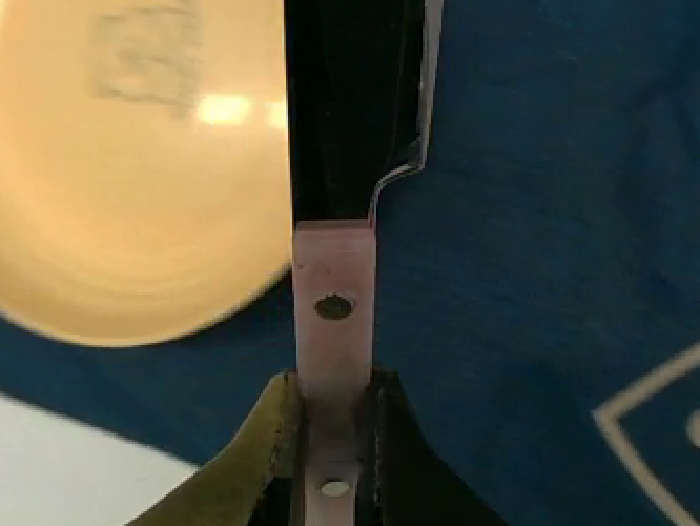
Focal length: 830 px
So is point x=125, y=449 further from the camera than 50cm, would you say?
no
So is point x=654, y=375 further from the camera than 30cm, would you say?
no
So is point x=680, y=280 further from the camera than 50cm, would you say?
no
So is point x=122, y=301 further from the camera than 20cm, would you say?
yes
